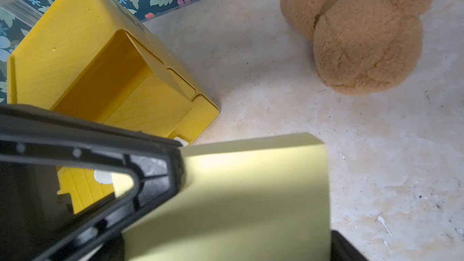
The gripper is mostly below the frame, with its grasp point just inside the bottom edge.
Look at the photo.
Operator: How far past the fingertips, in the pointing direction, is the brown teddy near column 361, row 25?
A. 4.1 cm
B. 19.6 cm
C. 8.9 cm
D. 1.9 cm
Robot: B
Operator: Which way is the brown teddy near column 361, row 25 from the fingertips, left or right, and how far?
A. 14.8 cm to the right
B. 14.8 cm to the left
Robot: A
